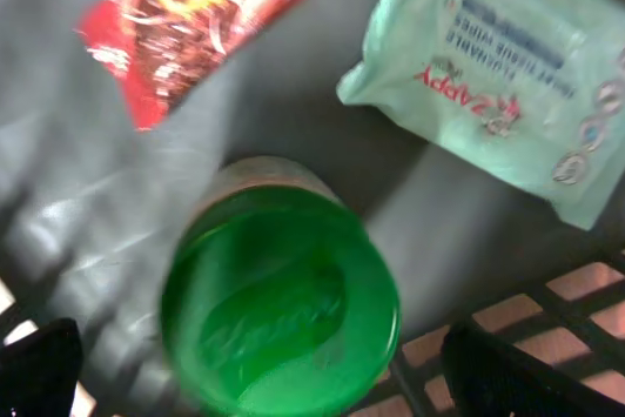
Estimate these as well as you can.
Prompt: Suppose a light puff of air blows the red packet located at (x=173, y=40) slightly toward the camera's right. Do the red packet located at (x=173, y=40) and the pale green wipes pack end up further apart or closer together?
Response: Closer together

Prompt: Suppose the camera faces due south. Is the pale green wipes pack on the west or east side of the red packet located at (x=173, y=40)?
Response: West

